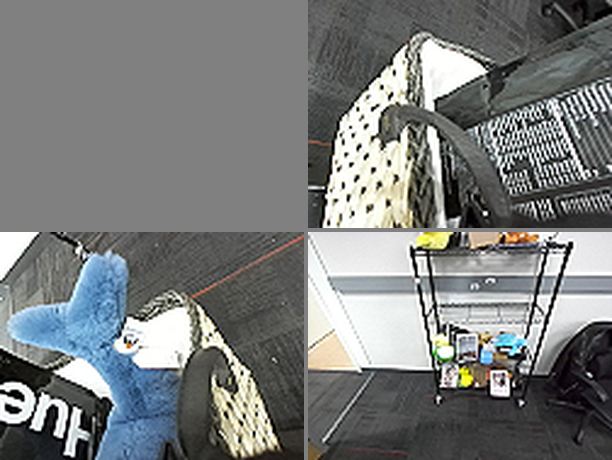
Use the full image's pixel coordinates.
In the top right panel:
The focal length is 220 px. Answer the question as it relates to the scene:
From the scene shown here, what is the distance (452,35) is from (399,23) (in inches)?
9.84

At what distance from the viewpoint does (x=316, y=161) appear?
1.958ft

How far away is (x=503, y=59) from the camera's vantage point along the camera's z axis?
3.819 feet

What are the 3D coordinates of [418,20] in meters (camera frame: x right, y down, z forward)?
(-0.162, -0.366, 0.848)

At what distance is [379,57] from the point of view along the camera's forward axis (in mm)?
738

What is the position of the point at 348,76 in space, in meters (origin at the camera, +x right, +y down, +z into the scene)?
(-0.356, -0.121, 0.668)

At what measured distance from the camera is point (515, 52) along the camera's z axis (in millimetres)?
1230

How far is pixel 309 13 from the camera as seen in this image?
60.8cm

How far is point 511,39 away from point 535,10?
339 mm

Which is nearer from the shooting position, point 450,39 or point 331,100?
point 331,100

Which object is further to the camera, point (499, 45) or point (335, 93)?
point (499, 45)

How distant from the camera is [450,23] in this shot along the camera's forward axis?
0.949m

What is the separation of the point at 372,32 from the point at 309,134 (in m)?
0.389

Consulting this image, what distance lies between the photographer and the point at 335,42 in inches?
25.63

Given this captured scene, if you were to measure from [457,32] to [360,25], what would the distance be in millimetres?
421

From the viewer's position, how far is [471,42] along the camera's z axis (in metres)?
1.025

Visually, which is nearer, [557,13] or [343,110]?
[343,110]
